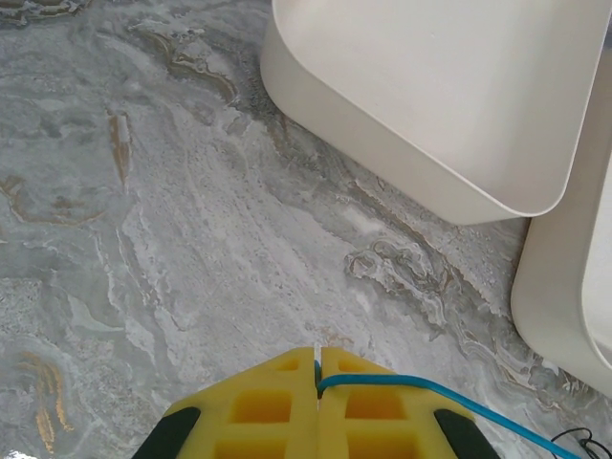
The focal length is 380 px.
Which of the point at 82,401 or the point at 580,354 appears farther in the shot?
the point at 580,354

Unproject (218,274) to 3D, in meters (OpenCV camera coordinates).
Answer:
(-0.064, 0.031, 0.261)

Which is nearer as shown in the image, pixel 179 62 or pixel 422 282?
pixel 179 62

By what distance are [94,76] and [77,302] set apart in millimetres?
154

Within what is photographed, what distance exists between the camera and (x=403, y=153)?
255 millimetres

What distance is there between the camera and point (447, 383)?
0.304 metres

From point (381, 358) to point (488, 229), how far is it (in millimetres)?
162

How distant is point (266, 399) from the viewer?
2.82 inches

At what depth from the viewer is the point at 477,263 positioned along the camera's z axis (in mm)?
338

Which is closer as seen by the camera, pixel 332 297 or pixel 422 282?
pixel 332 297

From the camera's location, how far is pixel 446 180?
25.9cm

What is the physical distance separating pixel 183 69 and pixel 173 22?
0.129ft

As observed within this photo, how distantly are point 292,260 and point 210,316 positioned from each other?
2.74 inches

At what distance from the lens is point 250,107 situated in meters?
0.292

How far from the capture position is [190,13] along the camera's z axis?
0.952 ft

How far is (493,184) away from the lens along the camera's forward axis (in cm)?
34.7

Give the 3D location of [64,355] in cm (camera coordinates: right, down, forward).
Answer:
(-14.7, 7.5, 22.2)

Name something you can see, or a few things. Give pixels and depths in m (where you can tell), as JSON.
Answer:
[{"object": "tabletop", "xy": [144, 239], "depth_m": 0.249}, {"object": "blue cable", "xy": [421, 384]}]
